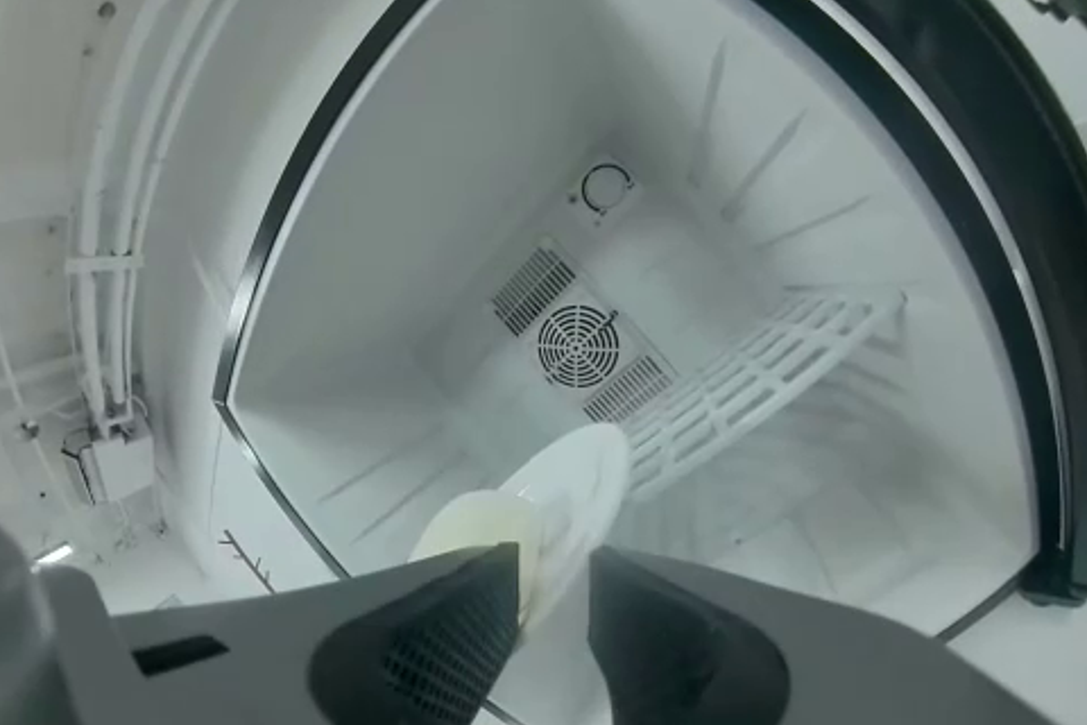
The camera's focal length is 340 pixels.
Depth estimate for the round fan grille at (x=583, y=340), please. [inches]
About 13 inches from the camera.

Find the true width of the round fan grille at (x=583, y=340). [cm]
Probably around 8 centimeters.

